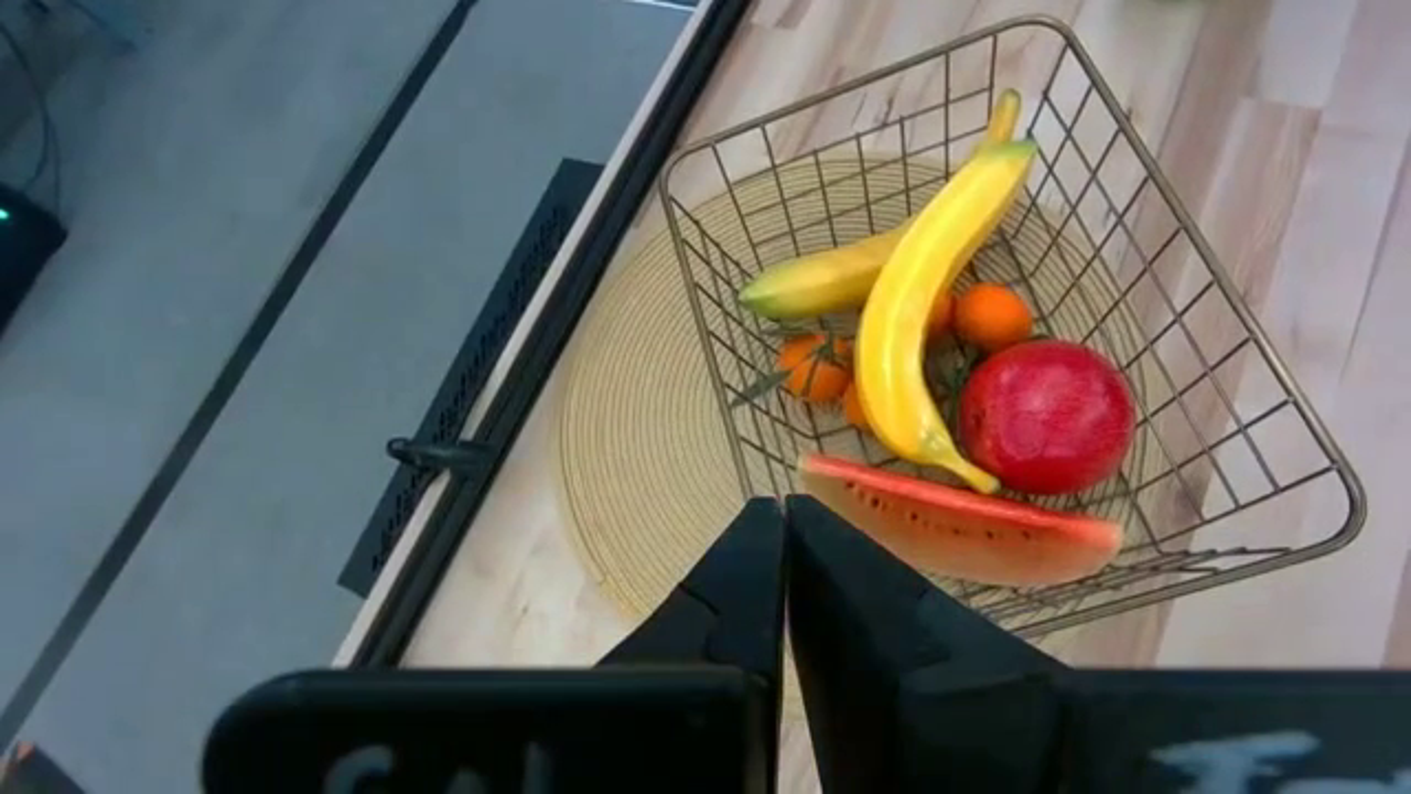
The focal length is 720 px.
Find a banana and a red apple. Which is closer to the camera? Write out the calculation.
Banana: at (957, 221), depth ≈ 38.2 cm
Red apple: at (1046, 398), depth ≈ 34.6 cm
Depths: 34.6 < 38.2
Answer: red apple
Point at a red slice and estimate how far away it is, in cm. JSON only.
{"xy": [982, 539], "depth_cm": 34.9}
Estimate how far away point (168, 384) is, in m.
1.757
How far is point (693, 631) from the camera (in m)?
0.065
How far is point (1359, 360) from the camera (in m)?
0.381
